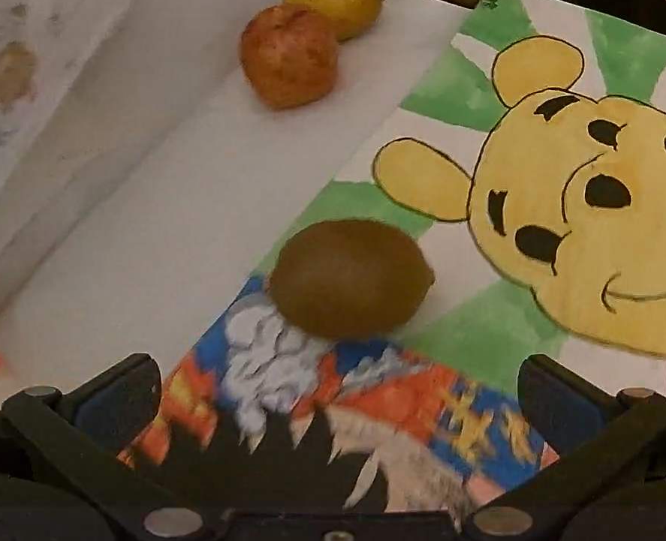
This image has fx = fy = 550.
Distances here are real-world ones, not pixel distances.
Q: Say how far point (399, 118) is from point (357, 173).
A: Around 4.5 centimetres.
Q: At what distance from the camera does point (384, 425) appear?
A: About 21.5 centimetres from the camera.
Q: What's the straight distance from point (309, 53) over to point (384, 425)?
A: Somewhere around 21.3 centimetres.
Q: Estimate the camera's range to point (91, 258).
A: Maybe 31.4 centimetres.
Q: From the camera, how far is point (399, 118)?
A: Point (399, 118) sits about 31.0 centimetres away.
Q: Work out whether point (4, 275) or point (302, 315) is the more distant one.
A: Farther: point (4, 275)
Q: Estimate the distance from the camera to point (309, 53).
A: About 31.0 centimetres from the camera.
